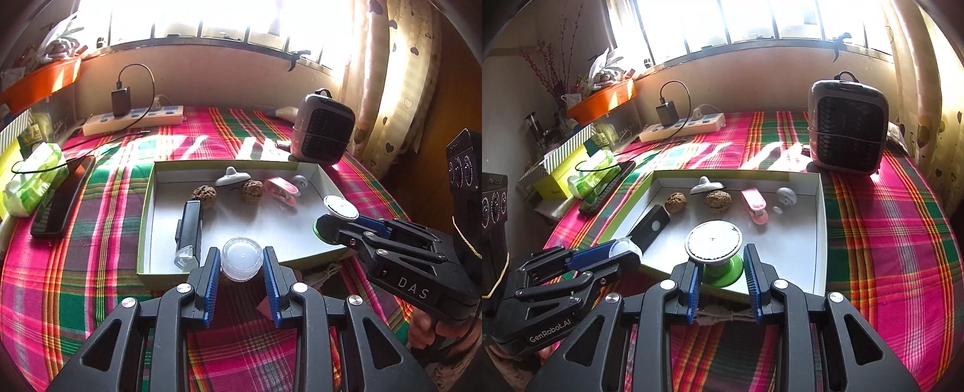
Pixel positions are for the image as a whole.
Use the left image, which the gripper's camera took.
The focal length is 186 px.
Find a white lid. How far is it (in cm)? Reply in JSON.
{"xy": [241, 262], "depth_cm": 11.2}
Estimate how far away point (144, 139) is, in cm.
30.8
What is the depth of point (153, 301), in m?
0.07
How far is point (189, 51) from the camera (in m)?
0.38
